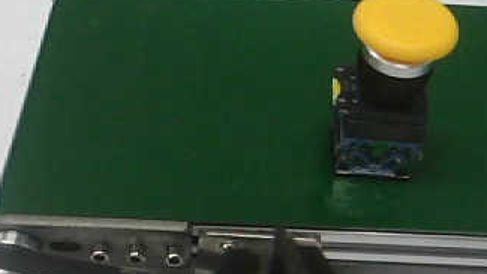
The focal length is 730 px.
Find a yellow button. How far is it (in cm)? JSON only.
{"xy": [406, 26], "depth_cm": 26.6}
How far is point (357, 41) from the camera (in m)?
0.37
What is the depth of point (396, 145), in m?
0.29
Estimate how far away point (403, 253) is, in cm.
30.4
